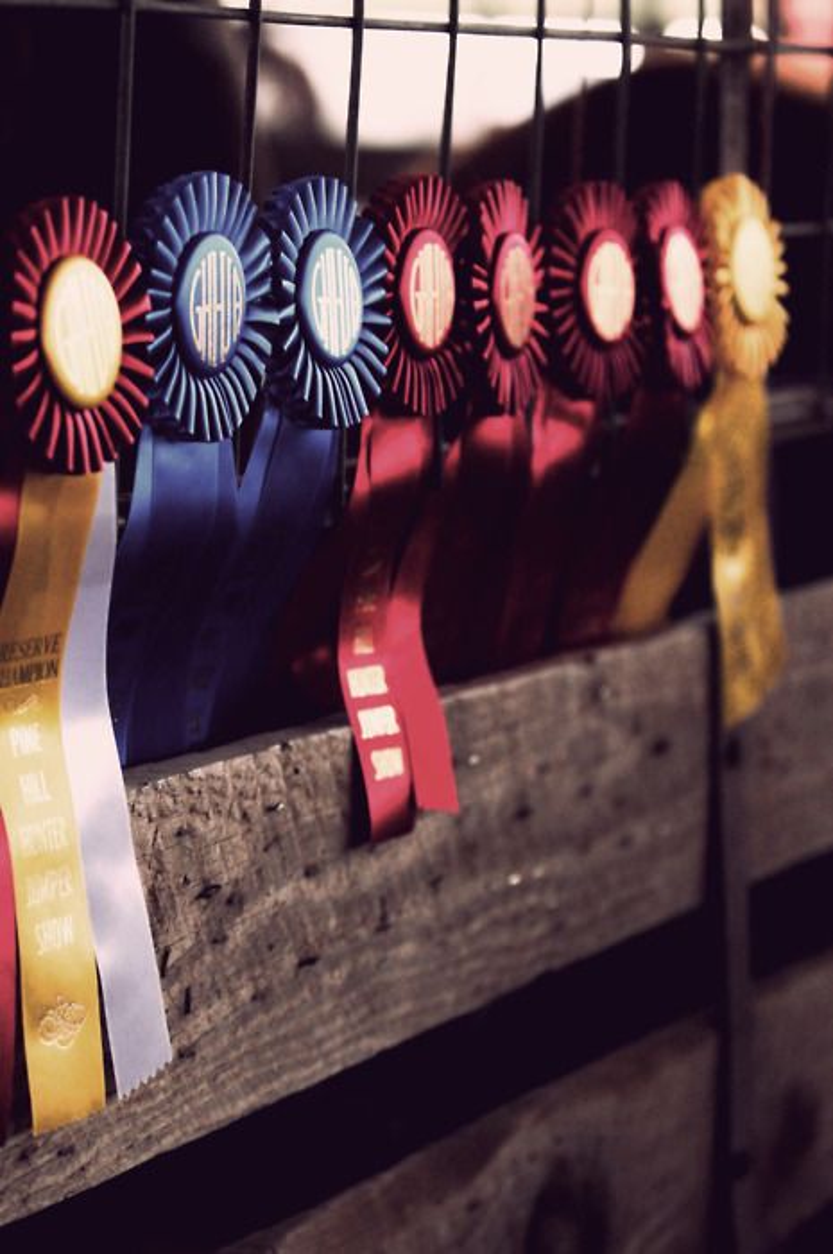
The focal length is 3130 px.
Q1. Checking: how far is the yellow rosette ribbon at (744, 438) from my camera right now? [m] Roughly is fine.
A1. 1.51 m

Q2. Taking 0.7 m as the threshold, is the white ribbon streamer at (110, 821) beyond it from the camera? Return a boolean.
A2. true

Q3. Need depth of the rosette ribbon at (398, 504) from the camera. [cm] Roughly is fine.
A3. 127 cm

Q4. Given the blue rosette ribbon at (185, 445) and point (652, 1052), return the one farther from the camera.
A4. point (652, 1052)

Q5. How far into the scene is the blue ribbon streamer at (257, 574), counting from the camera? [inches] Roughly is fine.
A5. 48 in

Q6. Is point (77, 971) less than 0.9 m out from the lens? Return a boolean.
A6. false

